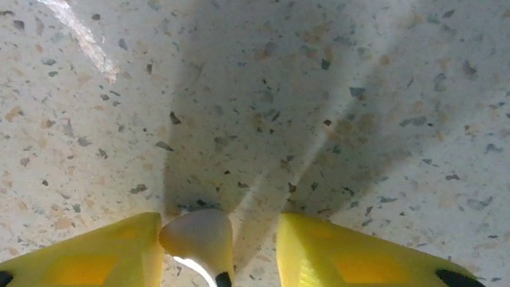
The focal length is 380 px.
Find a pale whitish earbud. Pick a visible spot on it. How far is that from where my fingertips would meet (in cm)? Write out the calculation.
Where the fingertips would meet: at (220, 230), depth ≈ 9.3 cm
Pale whitish earbud: at (199, 238), depth ≈ 8.2 cm
Forward = object depth - fingertip depth = 8.2 - 9.3 = -1.1 cm
Right of the fingertips ≈ -0.5 cm
Down from the fingertips ≈ -0.2 cm
Distance = √(forward² + right² + down²) = √((-1.1)² + (-0.5)² + (-0.2)²) = 1.2 cm
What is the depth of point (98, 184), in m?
0.091
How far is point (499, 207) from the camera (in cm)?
8.4
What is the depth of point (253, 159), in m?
0.084
